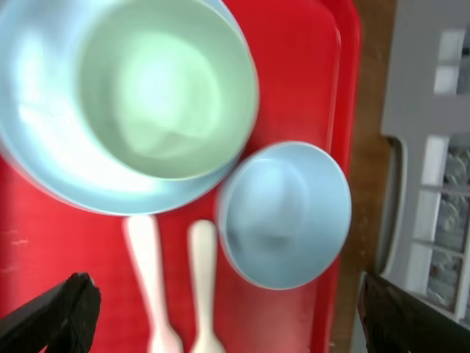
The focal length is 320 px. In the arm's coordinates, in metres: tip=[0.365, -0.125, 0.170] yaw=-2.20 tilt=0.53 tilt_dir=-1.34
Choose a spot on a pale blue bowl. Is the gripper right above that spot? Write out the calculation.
Pale blue bowl: pixel (285, 214)
Where the gripper would land: (154, 208)
Offset right in the picture ≈ 0.123 m
Offset up in the picture ≈ -0.013 m
Picture right, in the arm's axes = (cos(yaw), sin(yaw)) = (cos(-2.20), sin(-2.20)) = (-0.589, -0.808)
Picture up, in the arm's axes = (-sin(yaw), cos(yaw)) = (0.808, -0.589)
Move = offset right × picture right + offset up × picture up = 0.123 × (-0.589, -0.808) + (-0.013) × (0.808, -0.589) = (-0.083, -0.092) m
Target = tip + move = (0.365, -0.125) + (-0.083, -0.092) = (0.282, -0.217) m
Distance to move = √((-0.083)² + (-0.092)²) = 0.124 m
Lined up (within 0.02 m)? 0.124 ≥ 0.02, so no
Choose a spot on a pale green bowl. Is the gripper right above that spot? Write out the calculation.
Pale green bowl: pixel (162, 98)
Where the gripper would land: (154, 208)
Offset right in the picture ≈ 0.007 m
Offset up in the picture ≈ 0.086 m
Picture right, in the arm's axes = (cos(yaw), sin(yaw)) = (cos(-2.20), sin(-2.20)) = (-0.589, -0.808)
Picture up, in the arm's axes = (-sin(yaw), cos(yaw)) = (0.808, -0.589)
Move = offset right × picture right + offset up × picture up = 0.007 × (-0.589, -0.808) + 0.086 × (0.808, -0.589) = (0.065, -0.056) m
Target = tip + move = (0.365, -0.125) + (0.065, -0.056) = (0.430, -0.181) m
Distance to move = √(0.065² + (-0.056)²) = 0.086 m
Lined up (within 0.02 m)? 0.086 ≥ 0.02, so no
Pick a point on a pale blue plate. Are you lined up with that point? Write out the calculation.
Pale blue plate: pixel (34, 146)
Where the gripper would land: (154, 208)
Offset right in the picture ≈ -0.081 m
Offset up in the picture ≈ 0.046 m
Picture right, in the arm's axes = (cos(yaw), sin(yaw)) = (cos(-2.20), sin(-2.20)) = (-0.589, -0.808)
Picture up, in the arm's axes = (-sin(yaw), cos(yaw)) = (0.808, -0.589)
Move = offset right × picture right + offset up × picture up = -0.081 × (-0.589, -0.808) + 0.046 × (0.808, -0.589) = (0.085, 0.038) m
Target = tip + move = (0.365, -0.125) + (0.085, 0.038) = (0.450, -0.087) m
Distance to move = √(0.085² + 0.038²) = 0.093 m
Lined up (within 0.02 m)? 0.093 ≥ 0.02, so no
